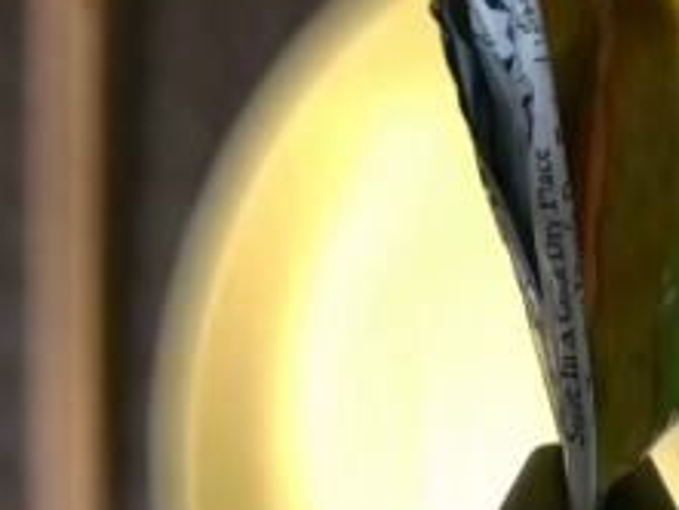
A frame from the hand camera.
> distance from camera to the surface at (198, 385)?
0.174 m
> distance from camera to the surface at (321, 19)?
0.180 m
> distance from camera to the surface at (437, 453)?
0.172 m
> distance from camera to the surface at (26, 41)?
0.205 m
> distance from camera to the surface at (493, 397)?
0.168 m
